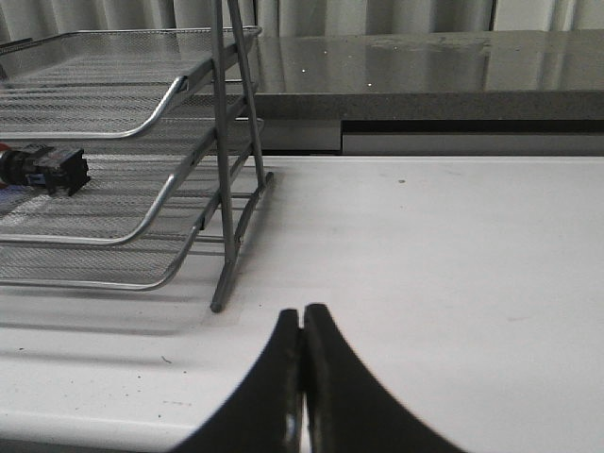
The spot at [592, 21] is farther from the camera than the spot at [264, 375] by 1.069 metres.
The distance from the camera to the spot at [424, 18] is 1.214 metres.
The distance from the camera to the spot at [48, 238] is 0.312 metres.
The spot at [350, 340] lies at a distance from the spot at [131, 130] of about 0.222 metres.
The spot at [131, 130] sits 0.314 metres from the camera.
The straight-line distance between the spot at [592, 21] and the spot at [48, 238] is 1.317 metres.
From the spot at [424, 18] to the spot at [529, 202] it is 0.830 metres.
